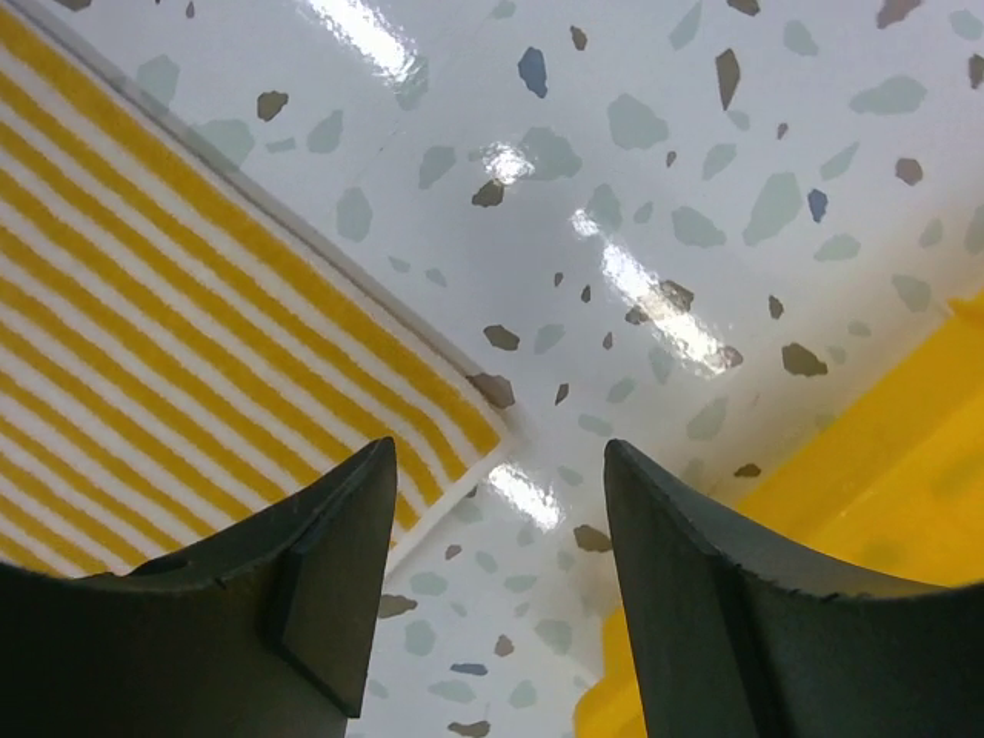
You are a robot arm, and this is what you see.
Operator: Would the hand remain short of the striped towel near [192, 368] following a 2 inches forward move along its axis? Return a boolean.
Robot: true
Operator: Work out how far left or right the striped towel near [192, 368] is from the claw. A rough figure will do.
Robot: 5 inches left
